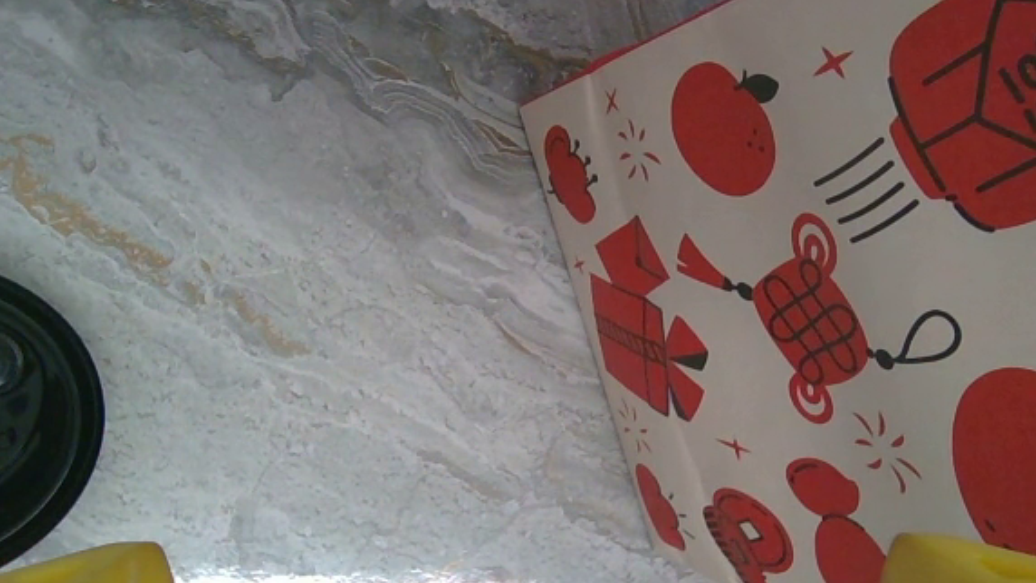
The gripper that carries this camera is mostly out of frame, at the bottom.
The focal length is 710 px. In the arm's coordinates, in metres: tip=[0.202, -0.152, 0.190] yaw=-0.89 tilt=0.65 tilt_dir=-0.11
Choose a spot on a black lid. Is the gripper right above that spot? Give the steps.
Black lid: at (15, 410)
Spot straight below the gripper: (282, 409)
Offset right in the picture ≈ -0.078 m
Offset up in the picture ≈ 0.005 m
Picture right, in the arm's axes = (cos(yaw), sin(yaw)) = (cos(-0.89), sin(-0.89)) = (0.629, -0.777)
Picture up, in the arm's axes = (-sin(yaw), cos(yaw)) = (0.777, 0.629)
Move = offset right × picture right + offset up × picture up = -0.078 × (0.629, -0.777) + 0.005 × (0.777, 0.629) = (-0.045, 0.064) m
Goal = tip + move = (0.202, -0.152) + (-0.045, 0.064) = (0.157, -0.088) m
Length of the move = √((-0.045)² + 0.064²) = 0.078 m
Lined up (within 0.02 m)? 0.078 ≥ 0.02, so no
